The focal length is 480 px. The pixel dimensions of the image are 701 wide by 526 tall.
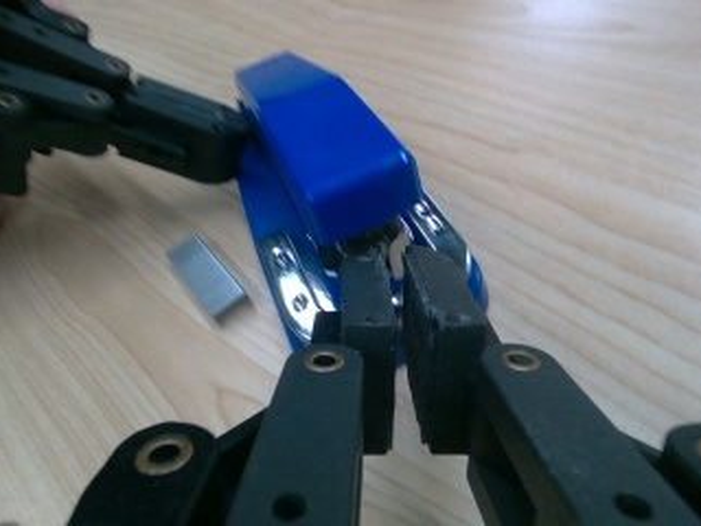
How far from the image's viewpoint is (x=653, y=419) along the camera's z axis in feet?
0.359

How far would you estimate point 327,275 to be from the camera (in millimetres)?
125

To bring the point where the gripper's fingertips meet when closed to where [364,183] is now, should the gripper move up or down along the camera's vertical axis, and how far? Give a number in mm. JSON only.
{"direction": "up", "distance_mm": 22}

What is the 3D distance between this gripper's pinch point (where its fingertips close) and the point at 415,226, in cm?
2.2

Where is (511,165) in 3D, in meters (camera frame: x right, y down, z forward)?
(0.057, -0.035, 0.169)

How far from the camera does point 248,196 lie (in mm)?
165

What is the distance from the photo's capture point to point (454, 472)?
111 mm

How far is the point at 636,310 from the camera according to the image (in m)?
0.127

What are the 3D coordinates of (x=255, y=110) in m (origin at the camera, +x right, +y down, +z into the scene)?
(-0.029, -0.046, 0.144)

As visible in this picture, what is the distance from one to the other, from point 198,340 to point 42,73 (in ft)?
0.298

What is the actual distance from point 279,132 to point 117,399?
0.092 metres

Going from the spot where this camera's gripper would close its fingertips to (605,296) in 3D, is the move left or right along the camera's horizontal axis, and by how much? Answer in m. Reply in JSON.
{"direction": "right", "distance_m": 0.061}

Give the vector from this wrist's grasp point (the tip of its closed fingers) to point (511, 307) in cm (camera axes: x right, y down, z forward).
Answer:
(3.5, 0.6, 2.2)

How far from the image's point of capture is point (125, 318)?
16.0cm

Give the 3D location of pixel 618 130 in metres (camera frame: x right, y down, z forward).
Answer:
(0.096, -0.048, 0.169)

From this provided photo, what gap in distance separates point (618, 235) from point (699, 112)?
67 millimetres

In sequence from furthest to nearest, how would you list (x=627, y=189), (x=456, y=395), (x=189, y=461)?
1. (x=627, y=189)
2. (x=456, y=395)
3. (x=189, y=461)

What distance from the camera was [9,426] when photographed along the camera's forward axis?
0.143 m

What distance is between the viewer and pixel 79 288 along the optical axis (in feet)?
0.566

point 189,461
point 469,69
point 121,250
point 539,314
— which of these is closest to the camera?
point 189,461

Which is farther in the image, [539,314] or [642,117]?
[642,117]

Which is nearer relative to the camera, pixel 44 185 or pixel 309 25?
pixel 44 185

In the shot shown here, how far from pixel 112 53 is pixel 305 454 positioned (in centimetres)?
31.5

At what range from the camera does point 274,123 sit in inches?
5.03

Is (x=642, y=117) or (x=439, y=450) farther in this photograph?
(x=642, y=117)

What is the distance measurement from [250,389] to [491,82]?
157mm
